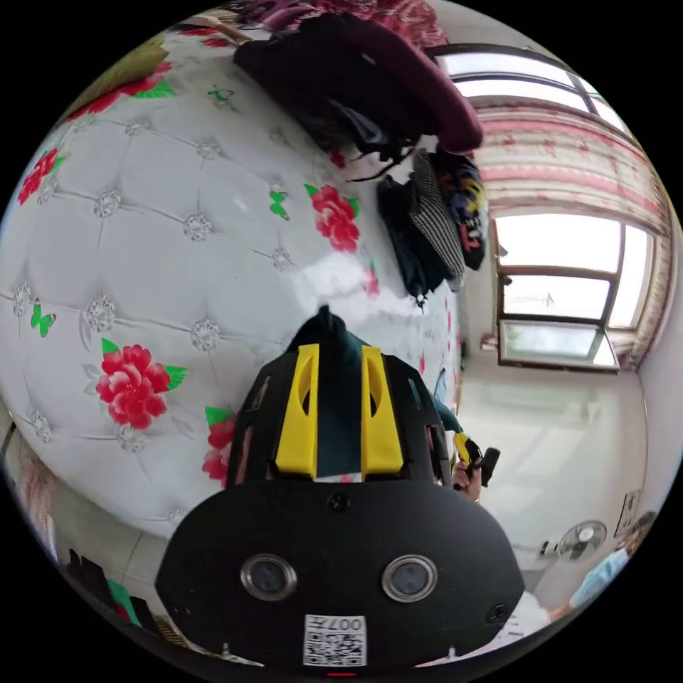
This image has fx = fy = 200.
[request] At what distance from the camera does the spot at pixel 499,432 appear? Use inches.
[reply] 74.0 inches
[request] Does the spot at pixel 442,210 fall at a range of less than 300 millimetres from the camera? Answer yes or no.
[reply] No
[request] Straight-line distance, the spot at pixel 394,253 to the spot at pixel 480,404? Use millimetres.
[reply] 2529 millimetres
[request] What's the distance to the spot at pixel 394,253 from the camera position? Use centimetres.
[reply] 67.3 centimetres
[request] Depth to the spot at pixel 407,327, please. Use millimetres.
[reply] 779 millimetres
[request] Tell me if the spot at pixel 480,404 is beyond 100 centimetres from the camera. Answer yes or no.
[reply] Yes
